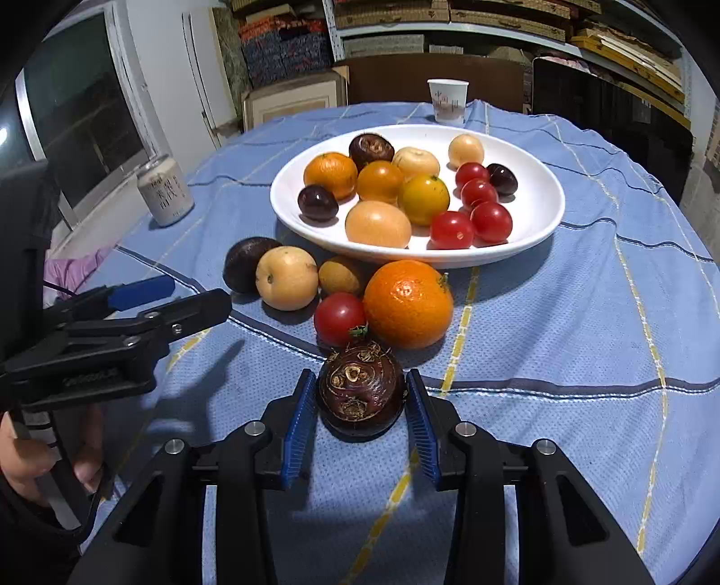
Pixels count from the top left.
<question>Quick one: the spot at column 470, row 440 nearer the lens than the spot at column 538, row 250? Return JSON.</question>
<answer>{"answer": true}</answer>
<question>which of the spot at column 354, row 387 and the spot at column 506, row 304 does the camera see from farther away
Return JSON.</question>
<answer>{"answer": "spot at column 506, row 304"}</answer>
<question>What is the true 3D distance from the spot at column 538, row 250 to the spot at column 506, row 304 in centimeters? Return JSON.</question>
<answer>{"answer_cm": 6.6}</answer>
